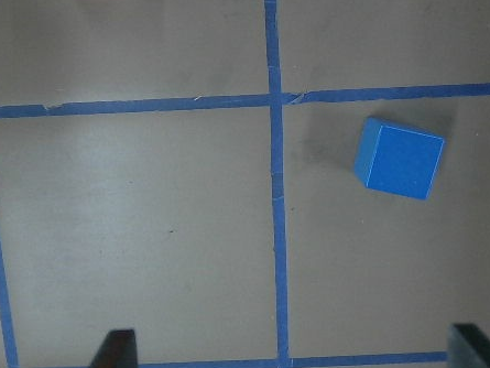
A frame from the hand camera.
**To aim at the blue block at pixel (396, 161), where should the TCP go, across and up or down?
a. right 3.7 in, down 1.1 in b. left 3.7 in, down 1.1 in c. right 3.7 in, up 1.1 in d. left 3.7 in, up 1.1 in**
c

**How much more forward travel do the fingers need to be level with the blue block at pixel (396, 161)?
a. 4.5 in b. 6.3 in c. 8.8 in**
c

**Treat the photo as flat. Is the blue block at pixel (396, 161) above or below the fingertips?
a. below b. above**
b

